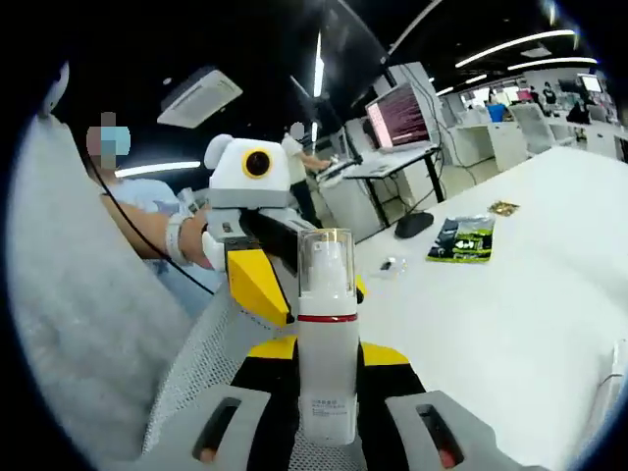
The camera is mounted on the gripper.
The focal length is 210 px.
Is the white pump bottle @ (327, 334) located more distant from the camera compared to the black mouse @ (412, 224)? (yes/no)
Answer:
no
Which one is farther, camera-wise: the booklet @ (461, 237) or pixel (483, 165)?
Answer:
Looks like pixel (483, 165).
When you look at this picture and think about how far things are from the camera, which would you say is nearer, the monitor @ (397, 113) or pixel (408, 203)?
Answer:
The closer one is the monitor @ (397, 113).
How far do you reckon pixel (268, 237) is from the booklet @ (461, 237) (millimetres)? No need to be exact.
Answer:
I get 326 millimetres.
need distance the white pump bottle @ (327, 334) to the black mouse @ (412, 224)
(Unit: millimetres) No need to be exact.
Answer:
Straight line: 394 millimetres.
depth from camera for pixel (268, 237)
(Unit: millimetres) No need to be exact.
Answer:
165 millimetres.
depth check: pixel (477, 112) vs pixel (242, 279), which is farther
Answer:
Pixel (477, 112) is the farther one.
